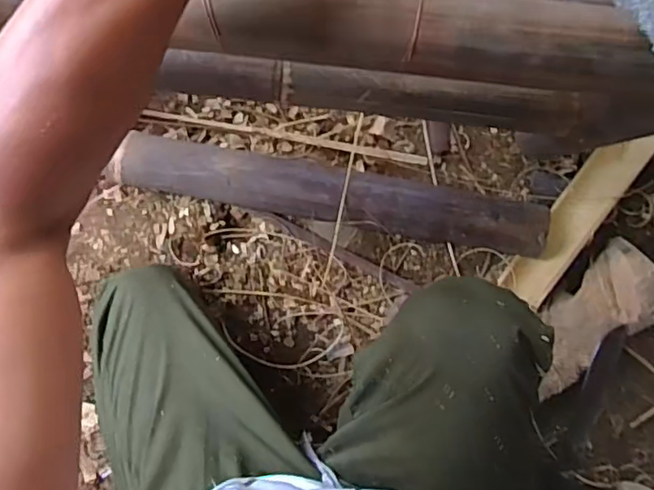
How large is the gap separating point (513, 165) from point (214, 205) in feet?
1.315

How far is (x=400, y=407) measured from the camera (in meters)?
0.459

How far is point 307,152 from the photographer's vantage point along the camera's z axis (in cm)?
77.0

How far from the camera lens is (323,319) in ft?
2.564

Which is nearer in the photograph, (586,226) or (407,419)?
(407,419)

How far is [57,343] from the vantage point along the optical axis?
0.257m

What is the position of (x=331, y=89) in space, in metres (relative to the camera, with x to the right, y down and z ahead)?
(0.004, -0.153, 0.571)

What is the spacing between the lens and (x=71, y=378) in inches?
10.32

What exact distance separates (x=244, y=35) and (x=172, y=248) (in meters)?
0.445

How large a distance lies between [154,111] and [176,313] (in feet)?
0.917

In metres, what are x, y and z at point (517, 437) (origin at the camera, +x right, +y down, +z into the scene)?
(0.152, 0.153, 0.454)

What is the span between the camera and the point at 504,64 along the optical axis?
382 mm

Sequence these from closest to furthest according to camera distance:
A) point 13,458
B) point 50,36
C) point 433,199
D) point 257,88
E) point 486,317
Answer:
1. point 13,458
2. point 50,36
3. point 486,317
4. point 257,88
5. point 433,199

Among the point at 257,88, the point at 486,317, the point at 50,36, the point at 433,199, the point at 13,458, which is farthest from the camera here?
the point at 433,199

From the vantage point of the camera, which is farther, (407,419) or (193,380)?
(193,380)

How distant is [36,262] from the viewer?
266 mm

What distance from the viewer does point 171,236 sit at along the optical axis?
0.776 metres

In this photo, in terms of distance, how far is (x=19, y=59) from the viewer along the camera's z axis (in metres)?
0.276

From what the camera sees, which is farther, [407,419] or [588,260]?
[588,260]

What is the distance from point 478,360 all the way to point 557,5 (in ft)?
0.813

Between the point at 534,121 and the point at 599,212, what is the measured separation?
21.9 centimetres

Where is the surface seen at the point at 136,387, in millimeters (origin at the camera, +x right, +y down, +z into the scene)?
(-204, 153, 626)

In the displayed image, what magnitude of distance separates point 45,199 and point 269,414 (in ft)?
1.254
